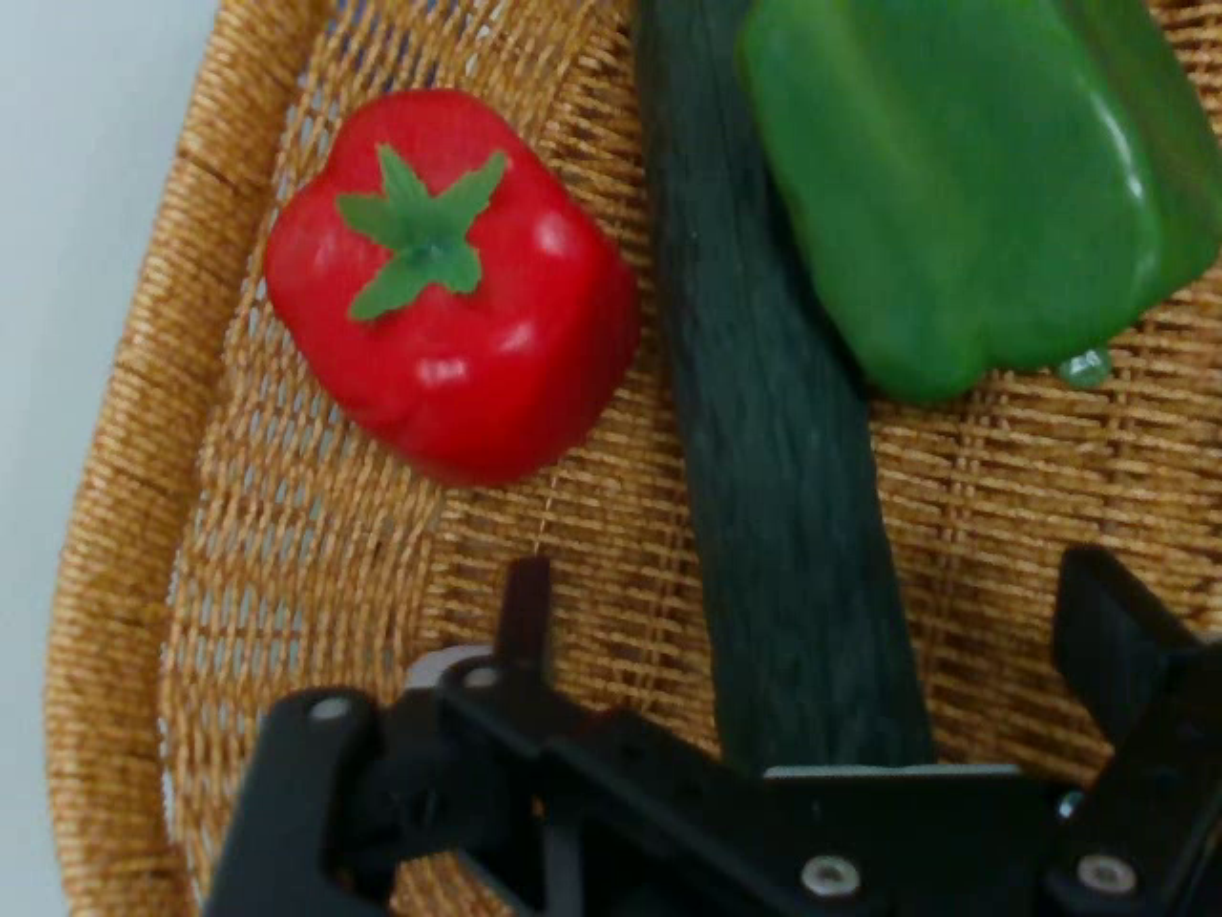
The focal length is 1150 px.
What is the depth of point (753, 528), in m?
0.205
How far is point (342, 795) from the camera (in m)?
0.119
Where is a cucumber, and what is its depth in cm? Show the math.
Pixel: (816, 686)
Endpoints: (677, 401), (853, 367)
Apparent size = √((853 − 677)² + (401 − 367)²) = 179 px
True size ≈ 3.3 cm
Distance from the camera = focal length × true size ÷ apparent size = 1150 × 3.3 ÷ 179 = 21.2 cm
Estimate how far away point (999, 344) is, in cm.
18.7
